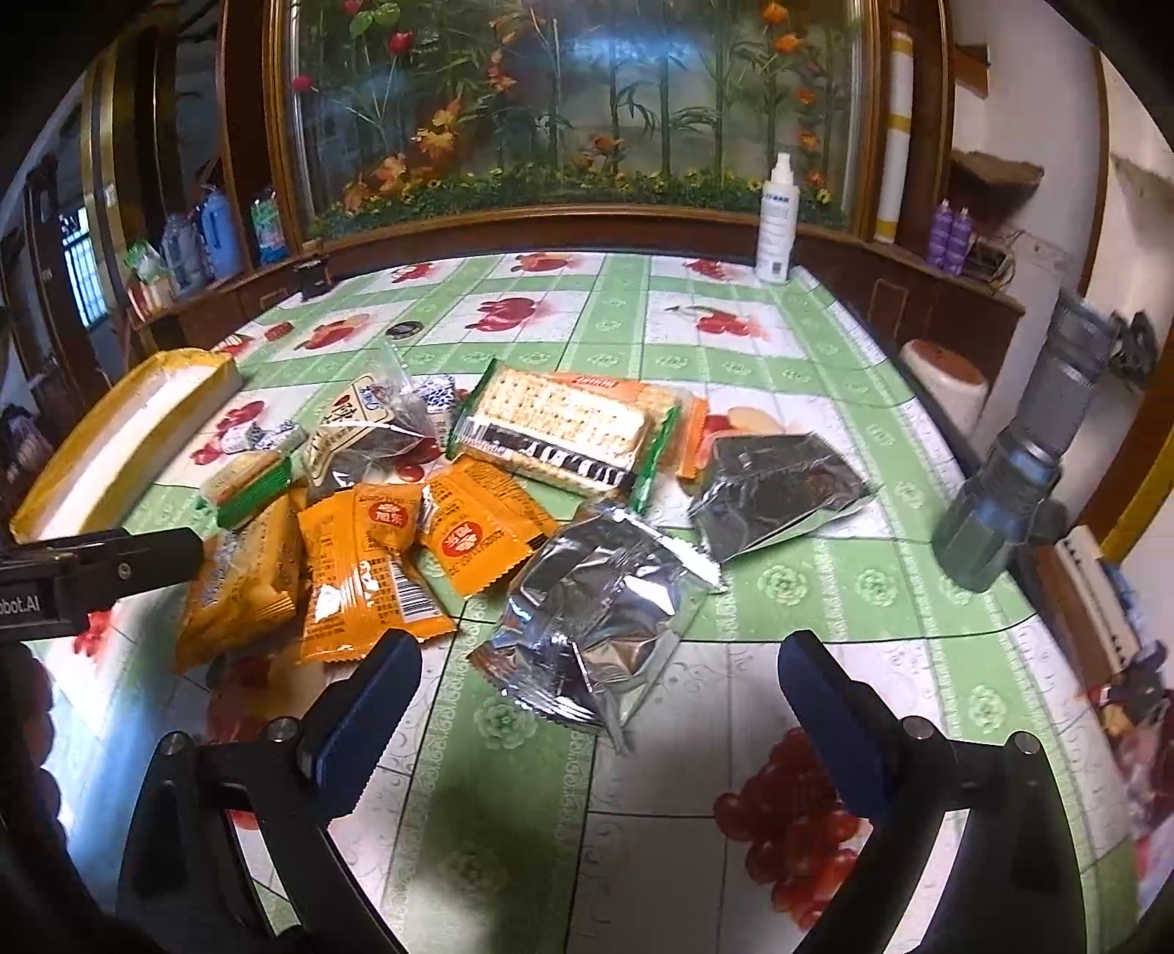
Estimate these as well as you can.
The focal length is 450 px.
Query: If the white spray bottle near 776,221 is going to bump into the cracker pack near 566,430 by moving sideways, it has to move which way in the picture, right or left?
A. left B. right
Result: A. left
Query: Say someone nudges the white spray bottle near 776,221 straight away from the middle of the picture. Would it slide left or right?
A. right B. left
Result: A. right
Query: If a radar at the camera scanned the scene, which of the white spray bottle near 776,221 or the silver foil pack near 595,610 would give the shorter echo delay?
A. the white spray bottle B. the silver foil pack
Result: B. the silver foil pack
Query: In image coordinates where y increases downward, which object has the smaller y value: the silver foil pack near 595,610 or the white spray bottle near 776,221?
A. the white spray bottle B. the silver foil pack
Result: A. the white spray bottle
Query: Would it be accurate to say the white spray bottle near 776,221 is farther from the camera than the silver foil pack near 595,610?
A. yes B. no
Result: A. yes
